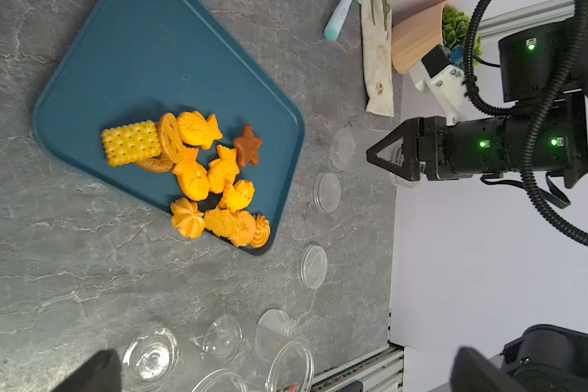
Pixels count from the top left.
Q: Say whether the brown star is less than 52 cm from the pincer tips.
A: Yes
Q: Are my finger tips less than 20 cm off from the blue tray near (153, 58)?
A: No
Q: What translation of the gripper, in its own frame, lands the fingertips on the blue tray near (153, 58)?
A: Left: 12.8 cm, up: 3.9 cm, forward: 29.8 cm
